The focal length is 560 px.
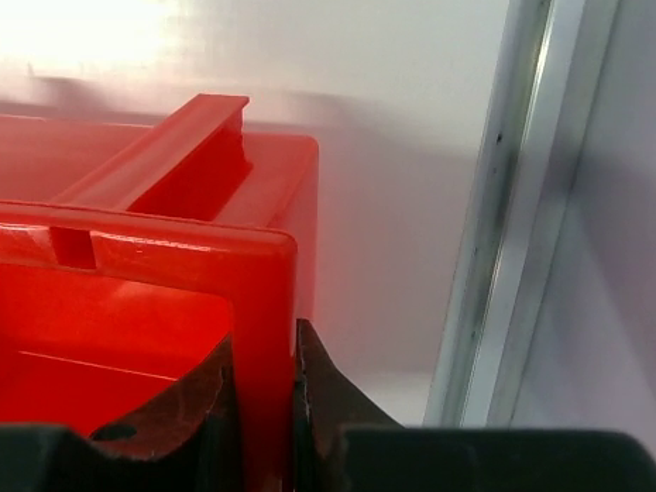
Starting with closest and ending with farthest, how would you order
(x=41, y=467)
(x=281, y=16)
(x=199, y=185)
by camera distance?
(x=41, y=467), (x=199, y=185), (x=281, y=16)

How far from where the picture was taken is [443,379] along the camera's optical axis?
21.0cm

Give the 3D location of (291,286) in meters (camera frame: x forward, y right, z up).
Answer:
(0.090, -0.006, -0.007)

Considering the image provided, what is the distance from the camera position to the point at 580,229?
18.9cm

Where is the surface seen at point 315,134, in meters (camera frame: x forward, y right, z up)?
(0.183, -0.004, 0.036)

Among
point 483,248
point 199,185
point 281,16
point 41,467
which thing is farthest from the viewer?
point 483,248

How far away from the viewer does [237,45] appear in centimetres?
17.6

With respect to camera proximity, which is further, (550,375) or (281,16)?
(550,375)

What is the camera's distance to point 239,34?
0.573ft

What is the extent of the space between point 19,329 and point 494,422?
189mm

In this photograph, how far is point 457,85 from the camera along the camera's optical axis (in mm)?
175

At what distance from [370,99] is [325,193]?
0.034 m

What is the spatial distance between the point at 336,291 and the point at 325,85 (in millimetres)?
71

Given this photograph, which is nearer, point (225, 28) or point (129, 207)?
point (129, 207)

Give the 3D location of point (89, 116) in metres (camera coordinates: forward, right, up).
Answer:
(0.188, -0.083, 0.045)

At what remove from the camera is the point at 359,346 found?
20.7 centimetres

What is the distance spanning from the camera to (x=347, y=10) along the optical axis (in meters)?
0.170

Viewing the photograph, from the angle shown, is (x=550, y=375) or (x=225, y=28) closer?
(x=225, y=28)

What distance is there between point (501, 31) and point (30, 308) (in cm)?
18.6

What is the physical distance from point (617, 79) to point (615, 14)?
20mm

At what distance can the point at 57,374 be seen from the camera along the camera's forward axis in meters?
0.199

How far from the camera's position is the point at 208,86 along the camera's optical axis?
0.181 m

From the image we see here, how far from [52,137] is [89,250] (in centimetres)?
7.9
